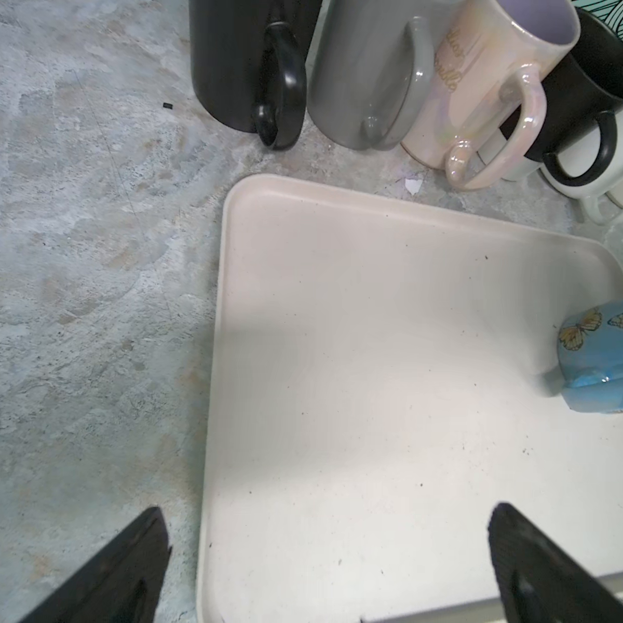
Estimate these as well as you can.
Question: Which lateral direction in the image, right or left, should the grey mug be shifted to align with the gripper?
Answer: left

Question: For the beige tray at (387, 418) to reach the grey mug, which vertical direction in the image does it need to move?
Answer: up

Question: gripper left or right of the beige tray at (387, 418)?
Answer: left

